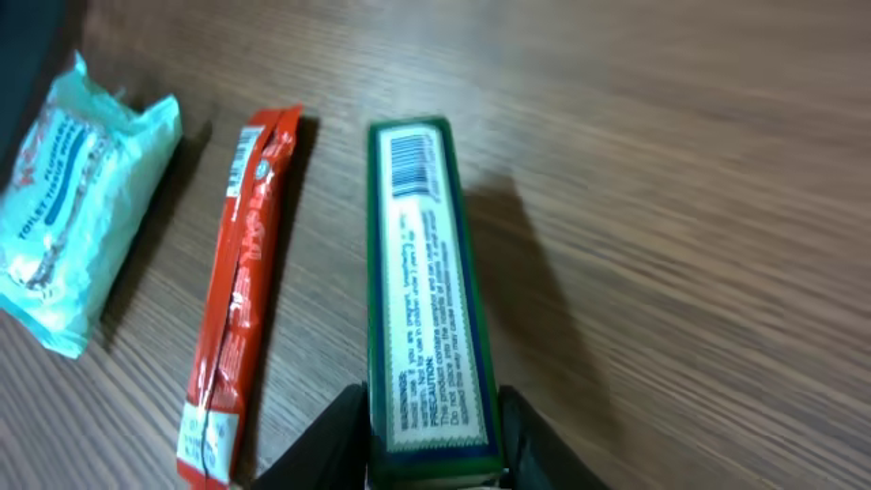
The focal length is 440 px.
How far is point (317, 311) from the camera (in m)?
0.167
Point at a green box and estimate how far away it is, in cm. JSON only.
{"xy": [415, 300], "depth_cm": 8.9}
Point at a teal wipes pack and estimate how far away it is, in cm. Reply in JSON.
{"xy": [75, 219], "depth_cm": 19.2}
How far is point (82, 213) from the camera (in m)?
0.191
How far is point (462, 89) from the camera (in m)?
0.158
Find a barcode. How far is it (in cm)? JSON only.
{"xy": [410, 164], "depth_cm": 10.7}
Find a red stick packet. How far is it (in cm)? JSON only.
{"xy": [238, 287], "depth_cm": 17.1}
